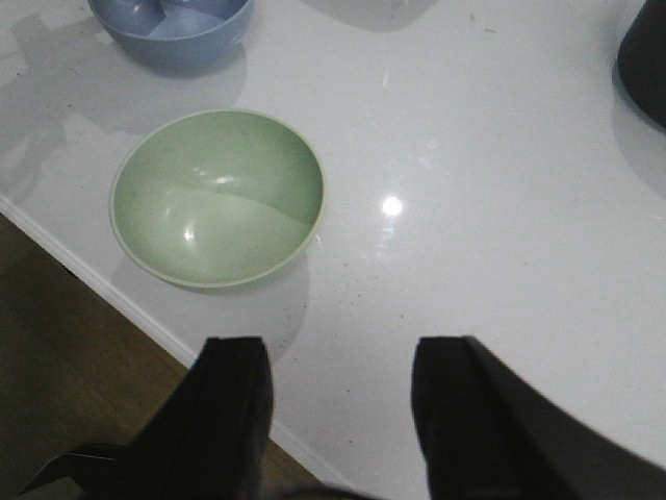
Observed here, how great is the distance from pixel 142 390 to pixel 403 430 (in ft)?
2.79

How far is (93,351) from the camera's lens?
1066mm

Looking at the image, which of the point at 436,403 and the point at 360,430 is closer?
the point at 436,403

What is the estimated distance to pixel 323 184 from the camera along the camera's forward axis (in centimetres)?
31.5

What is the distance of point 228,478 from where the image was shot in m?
0.07

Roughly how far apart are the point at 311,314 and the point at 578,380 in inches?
7.00

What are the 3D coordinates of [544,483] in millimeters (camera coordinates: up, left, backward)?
(-34, -30, -71)

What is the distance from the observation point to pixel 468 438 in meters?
0.08

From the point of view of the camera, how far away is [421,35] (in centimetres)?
48.3

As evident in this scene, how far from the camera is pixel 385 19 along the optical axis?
1.616 ft

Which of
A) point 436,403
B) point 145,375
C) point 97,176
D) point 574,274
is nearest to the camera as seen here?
point 436,403

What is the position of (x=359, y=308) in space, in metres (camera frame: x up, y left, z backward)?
(-0.049, -0.021, -0.351)

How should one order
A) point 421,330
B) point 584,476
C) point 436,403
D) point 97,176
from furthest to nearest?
point 97,176 → point 421,330 → point 436,403 → point 584,476

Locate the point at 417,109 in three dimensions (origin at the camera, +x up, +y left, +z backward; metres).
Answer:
(0.109, -0.075, -0.439)

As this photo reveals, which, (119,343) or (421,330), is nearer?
(421,330)

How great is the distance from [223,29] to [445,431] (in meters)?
0.39

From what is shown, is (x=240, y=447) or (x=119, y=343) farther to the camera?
(x=119, y=343)

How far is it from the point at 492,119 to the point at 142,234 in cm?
29.7

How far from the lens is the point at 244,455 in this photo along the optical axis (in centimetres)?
8.3

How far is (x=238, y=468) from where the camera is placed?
7.8cm

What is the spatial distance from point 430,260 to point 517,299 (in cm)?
6.5

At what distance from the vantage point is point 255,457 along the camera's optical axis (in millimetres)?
94

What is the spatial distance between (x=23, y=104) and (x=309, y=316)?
0.989 ft
